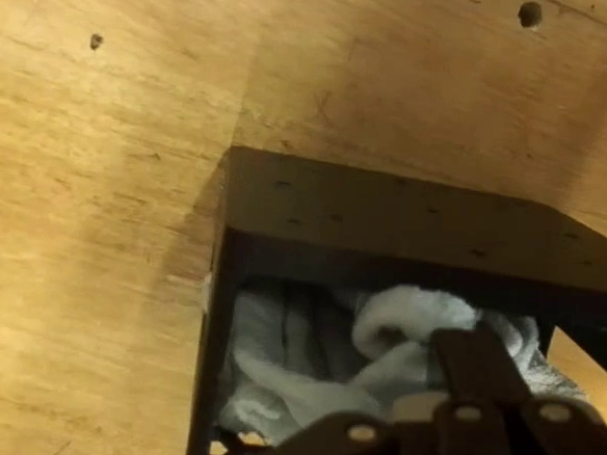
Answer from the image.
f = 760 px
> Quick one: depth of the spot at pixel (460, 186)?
0.319 m
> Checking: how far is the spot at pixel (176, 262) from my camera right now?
0.317 m
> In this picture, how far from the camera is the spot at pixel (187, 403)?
0.333 m
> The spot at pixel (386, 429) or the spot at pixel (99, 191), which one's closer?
the spot at pixel (386, 429)
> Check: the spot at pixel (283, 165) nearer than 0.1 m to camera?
no
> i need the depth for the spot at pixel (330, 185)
0.261 m
